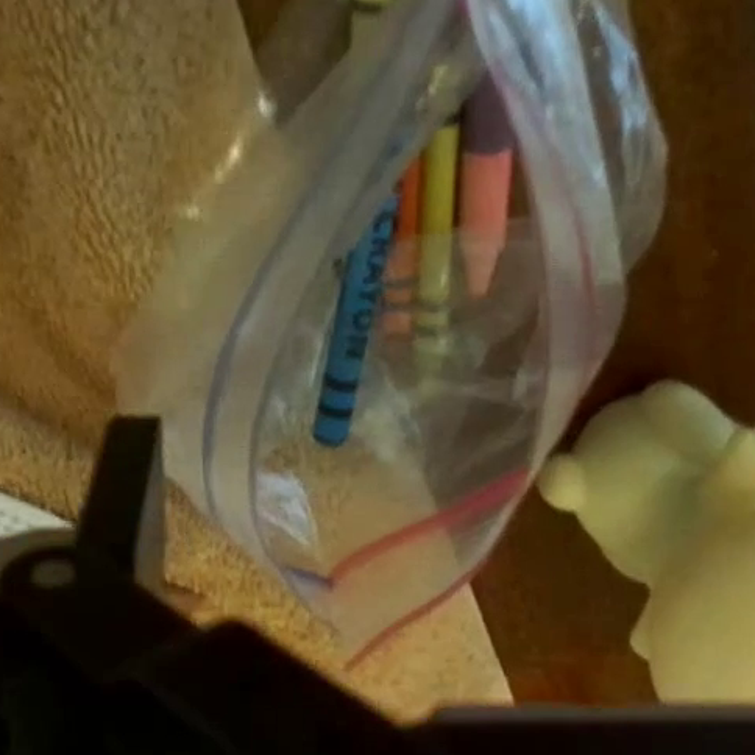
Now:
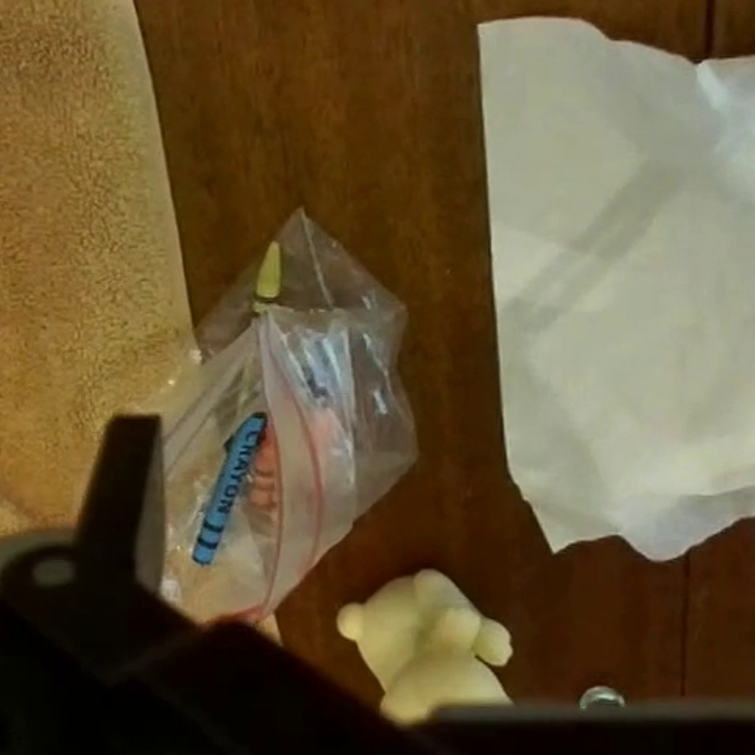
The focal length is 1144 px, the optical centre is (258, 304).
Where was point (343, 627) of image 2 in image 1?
[554, 495]
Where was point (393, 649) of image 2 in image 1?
[639, 515]
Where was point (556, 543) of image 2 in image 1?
out of view
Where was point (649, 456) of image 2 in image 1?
out of view
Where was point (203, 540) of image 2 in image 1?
[328, 407]
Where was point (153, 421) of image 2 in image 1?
on the gripper
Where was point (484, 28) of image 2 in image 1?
out of view
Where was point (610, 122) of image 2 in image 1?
out of view
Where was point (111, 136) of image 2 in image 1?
out of view
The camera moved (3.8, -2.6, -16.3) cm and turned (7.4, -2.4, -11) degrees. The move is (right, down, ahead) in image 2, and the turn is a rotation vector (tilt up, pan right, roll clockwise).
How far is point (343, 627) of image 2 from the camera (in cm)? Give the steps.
Match in image 1: (554, 495)
Lens distortion: small
With the camera's turn undone = (554, 495) rotated by (-7.4, 2.4, 11) degrees = (558, 714)
Shift in x = 558 − 343 = 215 px
Pixels from centre = 558 − 258 = 300 px
Depth = (focal length × move right − pixels from centre × move ahead) ÷ shift = (1144 × 3.8 − 300 × (-16.3)) ÷ 215 = (4347.2 − (-4890)) ÷ 215 = 9237.2 ÷ 215 = 43.0 cm
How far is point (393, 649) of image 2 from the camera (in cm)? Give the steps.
Match in image 1: (639, 515)
Lens distortion: small
With the camera's turn undone = (639, 515) rotated by (-7.4, 2.4, 11) degrees = (644, 754)
Shift in x = 644 − 393 = 251 px
Pixels from centre = 644 − 258 = 386 px
Depth = (focal length × move right − pixels from centre × move ahead) ÷ shift = (1144 × 3.8 − 386 × (-16.3)) ÷ 251 = (4347.2 − (-6291.8)) ÷ 251 = 10639 ÷ 251 = 42.4 cm
